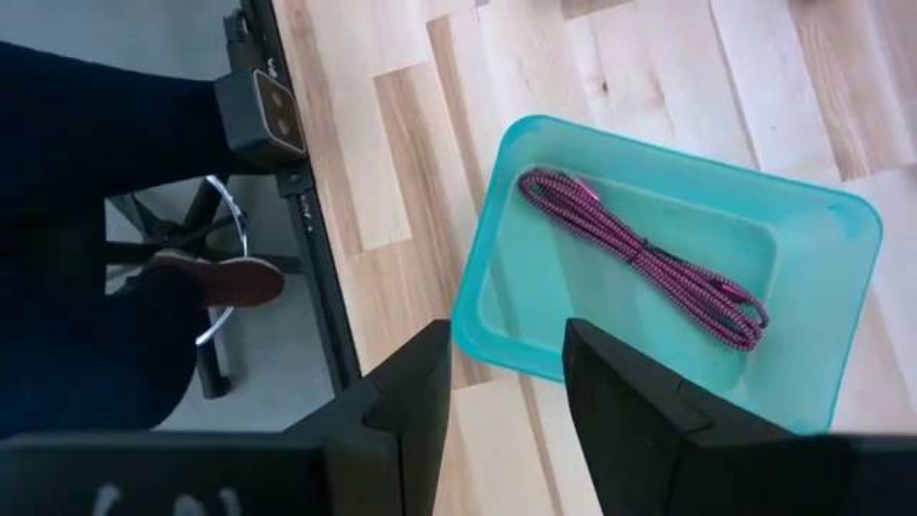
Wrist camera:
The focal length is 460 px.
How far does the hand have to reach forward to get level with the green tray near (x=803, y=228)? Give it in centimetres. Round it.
16 centimetres.
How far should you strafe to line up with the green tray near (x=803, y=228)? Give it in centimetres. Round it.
18 centimetres to the right.
